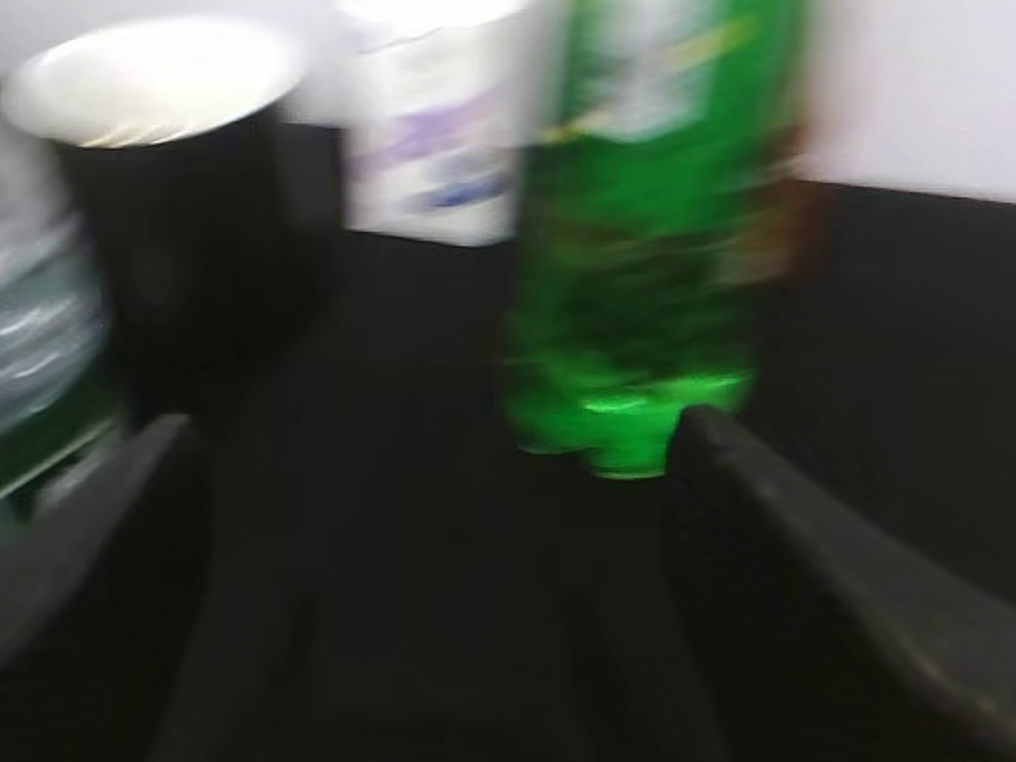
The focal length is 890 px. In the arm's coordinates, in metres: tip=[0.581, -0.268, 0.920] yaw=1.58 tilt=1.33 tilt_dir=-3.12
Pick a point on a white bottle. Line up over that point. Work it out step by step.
White bottle: at (431, 15)
Spot straight below the gripper: below the image
Offset right in the image ≈ 0.000 m
Offset up in the image ≈ 0.247 m
Image right, in the arm's axes = (cos(yaw), sin(yaw)) = (cos(1.58), sin(1.58)) = (-0.009, 1.000)
Image up, in the arm's axes = (-sin(yaw), cos(yaw)) = (-1.000, -0.009)
Move = offset right × image right + offset up × image up = 0.000 × (-0.009, 1.000) + 0.247 × (-1.000, -0.009) = (-0.247, -0.002) m
Goal = tip + move = (0.581, -0.268) + (-0.247, -0.002) = (0.334, -0.270) m
Length of the move = √((-0.247)² + (-0.002)²) = 0.247 m
Lined up before moving (within 0.02 m)? 0.247 ≥ 0.02, so no
